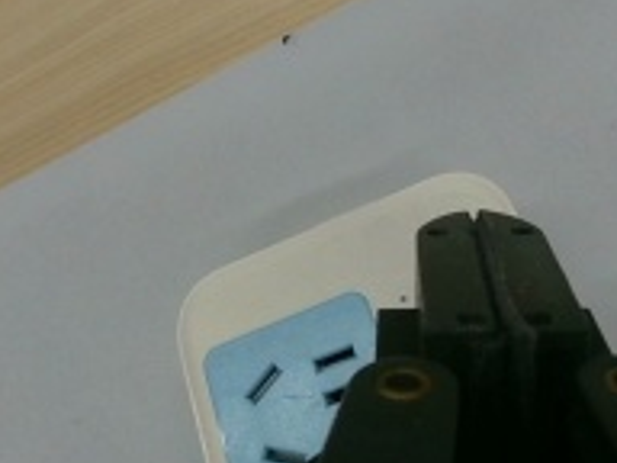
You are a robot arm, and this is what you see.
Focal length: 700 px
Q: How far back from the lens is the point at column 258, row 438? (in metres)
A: 0.13 m
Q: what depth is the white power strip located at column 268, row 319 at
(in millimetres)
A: 138 mm
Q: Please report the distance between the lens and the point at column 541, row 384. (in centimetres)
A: 8 cm
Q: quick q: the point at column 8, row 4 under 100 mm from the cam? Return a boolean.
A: False
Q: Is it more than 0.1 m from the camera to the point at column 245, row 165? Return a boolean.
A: True
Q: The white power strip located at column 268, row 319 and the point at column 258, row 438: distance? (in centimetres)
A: 2 cm
